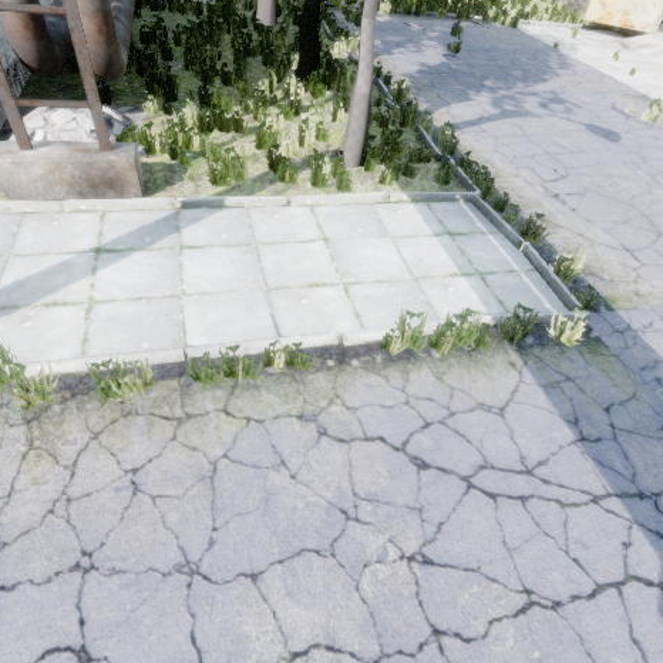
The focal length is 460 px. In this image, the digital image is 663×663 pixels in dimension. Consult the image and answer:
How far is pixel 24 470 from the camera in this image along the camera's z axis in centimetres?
370

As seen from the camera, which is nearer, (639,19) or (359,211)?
(359,211)

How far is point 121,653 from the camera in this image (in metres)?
2.86

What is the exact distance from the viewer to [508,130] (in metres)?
10.8

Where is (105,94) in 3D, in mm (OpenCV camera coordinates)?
(-4373, -4564, 9178)

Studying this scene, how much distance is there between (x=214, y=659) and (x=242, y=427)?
184 centimetres

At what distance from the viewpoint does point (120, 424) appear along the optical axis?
13.5ft

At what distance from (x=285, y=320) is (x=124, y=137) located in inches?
196

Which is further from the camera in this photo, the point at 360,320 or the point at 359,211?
the point at 359,211

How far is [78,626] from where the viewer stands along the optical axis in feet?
9.67

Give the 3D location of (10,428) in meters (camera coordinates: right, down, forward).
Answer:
(-2.81, 0.86, 3.97)

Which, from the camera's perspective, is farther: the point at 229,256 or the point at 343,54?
the point at 343,54

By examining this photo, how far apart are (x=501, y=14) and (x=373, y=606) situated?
2346 centimetres

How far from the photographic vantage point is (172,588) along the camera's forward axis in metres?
3.17

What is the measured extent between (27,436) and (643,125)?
1499 centimetres

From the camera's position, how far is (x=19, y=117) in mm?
6091

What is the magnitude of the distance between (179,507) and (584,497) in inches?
140

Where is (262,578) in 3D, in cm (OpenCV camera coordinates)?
(-51, 184, 328)

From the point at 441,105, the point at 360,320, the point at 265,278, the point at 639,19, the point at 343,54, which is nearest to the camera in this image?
the point at 360,320

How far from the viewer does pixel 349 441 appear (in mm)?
4223

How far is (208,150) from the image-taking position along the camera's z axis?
7.87 m

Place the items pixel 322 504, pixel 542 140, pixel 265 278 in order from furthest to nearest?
pixel 542 140, pixel 265 278, pixel 322 504

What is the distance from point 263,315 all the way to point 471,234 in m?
3.81
